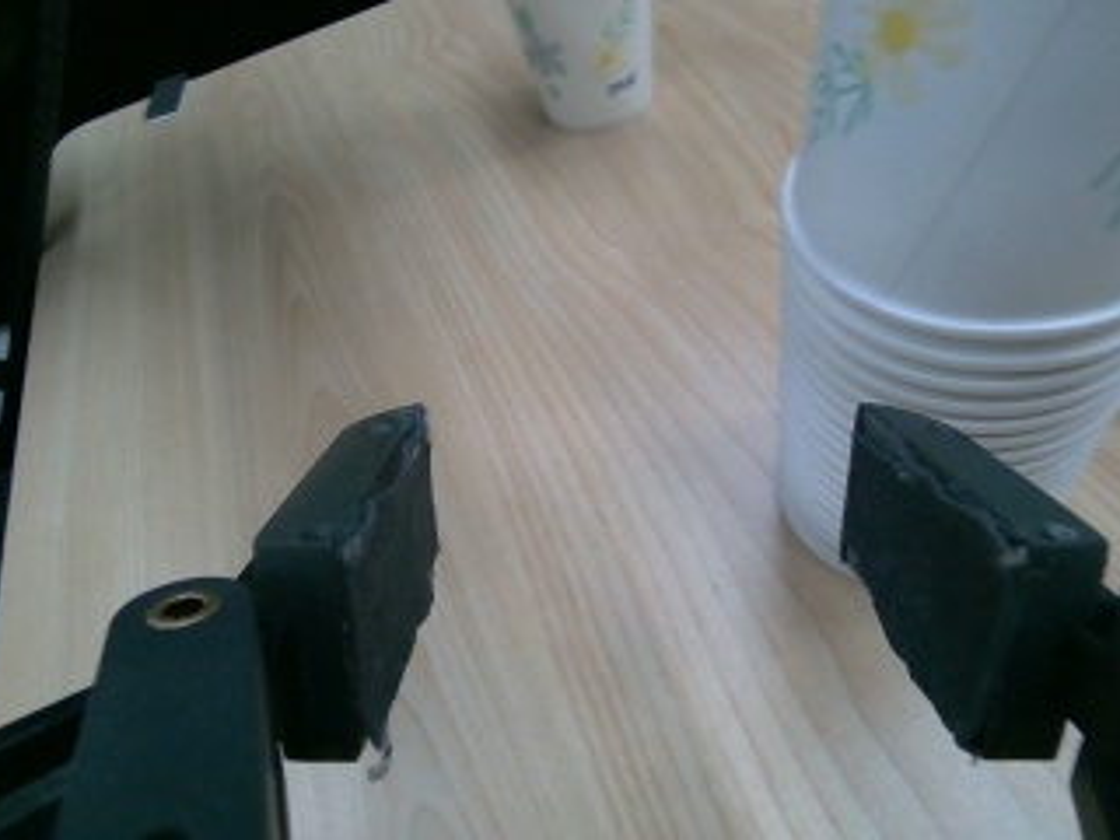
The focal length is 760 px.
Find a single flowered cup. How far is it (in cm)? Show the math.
Pixel: (582, 61)
Endpoints: (530, 64), (652, 64)
Span in the image = 652 - 530 = 122 px
Actual span: about 5.6 cm
Depth = focal length * actual span / span in the image = 760 * 5.6 / 122 = 34.9 cm
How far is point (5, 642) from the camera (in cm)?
25.0
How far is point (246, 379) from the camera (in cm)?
30.3
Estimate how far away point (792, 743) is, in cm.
18.3
